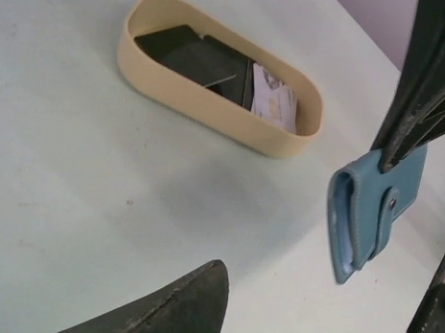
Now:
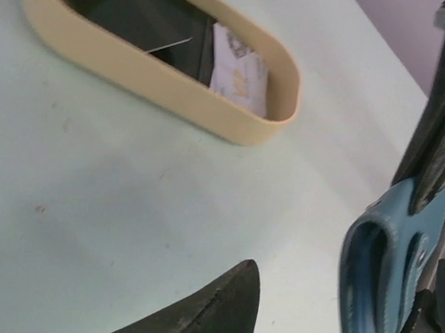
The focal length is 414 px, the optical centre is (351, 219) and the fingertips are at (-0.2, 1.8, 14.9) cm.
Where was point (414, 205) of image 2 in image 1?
[383, 167]
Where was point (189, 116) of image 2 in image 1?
[236, 136]
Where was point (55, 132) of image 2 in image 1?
[138, 150]
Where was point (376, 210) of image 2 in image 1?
[349, 166]
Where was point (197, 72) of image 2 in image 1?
[241, 100]
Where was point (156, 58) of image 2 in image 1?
[211, 91]
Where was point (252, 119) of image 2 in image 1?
[284, 134]
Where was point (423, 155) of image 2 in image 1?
[387, 135]
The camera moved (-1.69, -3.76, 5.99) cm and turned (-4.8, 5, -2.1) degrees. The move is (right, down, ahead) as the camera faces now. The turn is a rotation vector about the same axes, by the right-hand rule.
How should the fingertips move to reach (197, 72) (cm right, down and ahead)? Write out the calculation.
In image 1: (241, 100)
Lens distortion: small
Without the rotation = (241, 100) rotated by (4.8, -5, 2.1) degrees = (203, 53)
Disparity in y = 53 - 72 = -19 px
Pixels from centre = 53 - 219 = -166 px
Depth = (focal length × move down - pixels from centre × move ahead) / disparity = (414 × (-3.76) - (-166) × 5.99) / (-19) = (-1556.64 - (-994.34)) / (-19) = -562.3 / (-19) = 29.6 cm
Right of the camera ≈ -11.1 cm
Down from the camera ≈ -10.6 cm
From the fingertips = (right, down, depth) - fingertips = (-11.1, -10.6, 29.6) - (-0.2, 1.8, 14.9) = (-10.9, -12.4, 14.7) cm
Is that point where the fingertips would close? no
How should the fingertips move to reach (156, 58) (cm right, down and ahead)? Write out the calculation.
In image 1: (211, 91)
Lens distortion: small, but the point shifts too little to triangulate reliably
Depth ≈ 28.1 cm
Right of the camera ≈ -13.3 cm
Down from the camera ≈ -11.1 cm
From the fingertips = (right, down, depth) - fingertips = (-13.3, -11.1, 28.1) - (-0.2, 1.8, 14.9) = (-13.1, -12.9, 13.2) cm
Is that point where the fingertips would close? no
